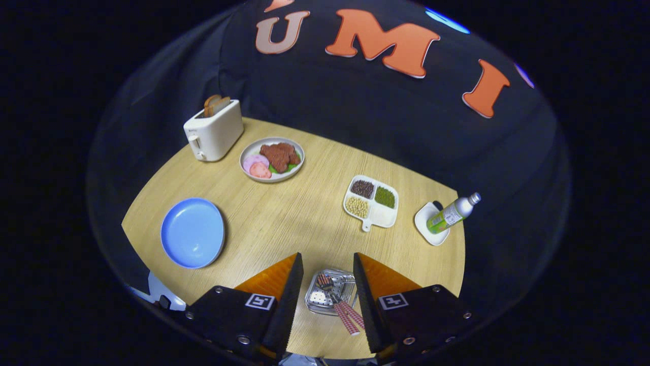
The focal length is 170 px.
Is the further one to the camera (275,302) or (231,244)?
(231,244)

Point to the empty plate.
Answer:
[193,233]

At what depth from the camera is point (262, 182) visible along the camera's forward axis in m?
0.446

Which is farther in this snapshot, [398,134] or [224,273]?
[398,134]

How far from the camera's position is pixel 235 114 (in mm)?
459

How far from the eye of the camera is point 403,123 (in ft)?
1.700

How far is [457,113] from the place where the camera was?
0.384 meters

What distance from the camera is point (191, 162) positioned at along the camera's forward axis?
0.448 m

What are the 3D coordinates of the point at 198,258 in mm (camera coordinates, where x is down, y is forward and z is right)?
(182, 259, -297)

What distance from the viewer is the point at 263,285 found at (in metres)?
0.084

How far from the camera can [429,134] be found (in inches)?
19.93

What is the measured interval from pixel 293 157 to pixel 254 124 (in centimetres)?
35.7

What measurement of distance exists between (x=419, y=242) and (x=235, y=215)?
0.488 meters

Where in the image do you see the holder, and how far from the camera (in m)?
[330, 300], 0.260 m

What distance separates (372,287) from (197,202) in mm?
451

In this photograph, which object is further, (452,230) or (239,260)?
(452,230)

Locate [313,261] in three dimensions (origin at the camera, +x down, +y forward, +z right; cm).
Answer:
(17.5, 32.5, -3.4)

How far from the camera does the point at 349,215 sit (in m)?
0.418

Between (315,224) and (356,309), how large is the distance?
0.247 meters
